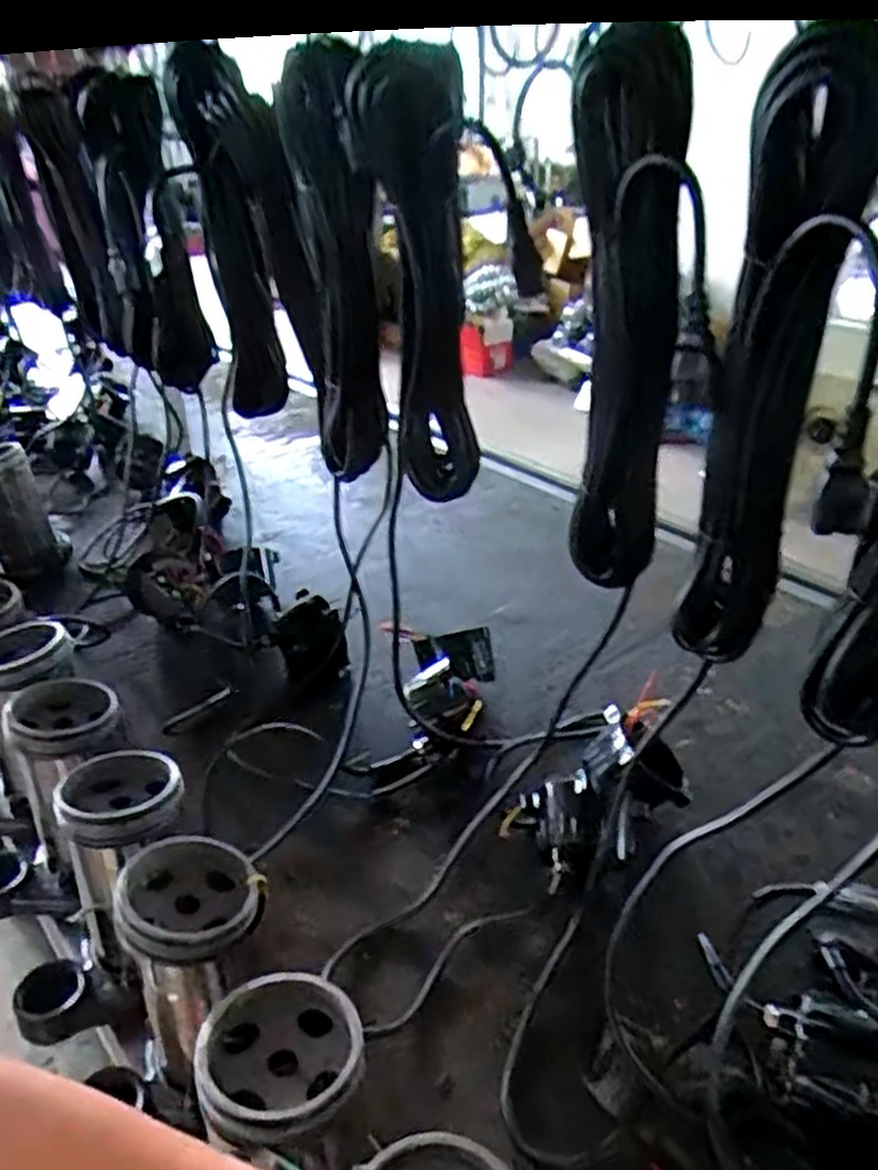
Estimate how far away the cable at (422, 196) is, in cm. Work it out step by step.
Endpoints: (405, 40), (425, 500)
Actual size ~ 37.1 cm
Apparent size = sqrt((425 - 405)**2 + (500 - 40)**2) = 460 px
Focal length ~ 850 px
Depth = focal length * actual size / apparent size = 850 * 37.1 / 460 = 68.6 cm
